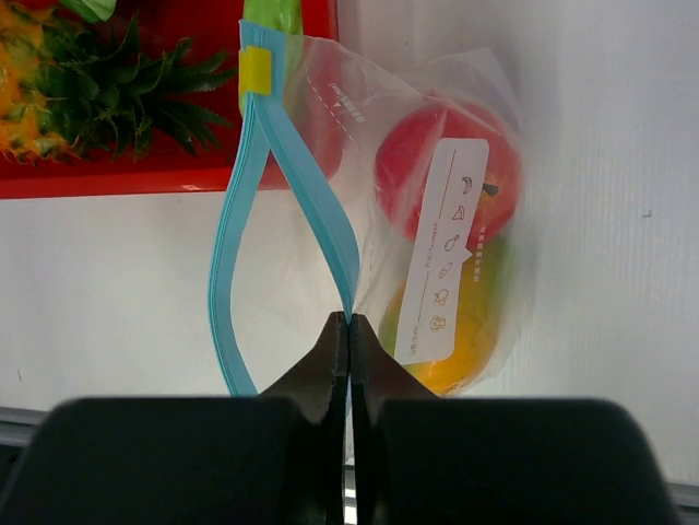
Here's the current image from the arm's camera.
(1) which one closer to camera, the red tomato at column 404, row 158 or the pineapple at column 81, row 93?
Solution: The red tomato sits closer.
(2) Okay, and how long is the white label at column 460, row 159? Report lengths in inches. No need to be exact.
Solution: 5 inches, roughly.
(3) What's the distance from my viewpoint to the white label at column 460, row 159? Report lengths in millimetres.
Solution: The white label at column 460, row 159 sits about 210 millimetres away.
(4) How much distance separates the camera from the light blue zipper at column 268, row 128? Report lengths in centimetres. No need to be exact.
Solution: The light blue zipper at column 268, row 128 sits about 14 centimetres away.
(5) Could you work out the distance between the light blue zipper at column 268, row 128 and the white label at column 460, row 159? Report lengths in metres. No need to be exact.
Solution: My estimate is 0.11 metres.
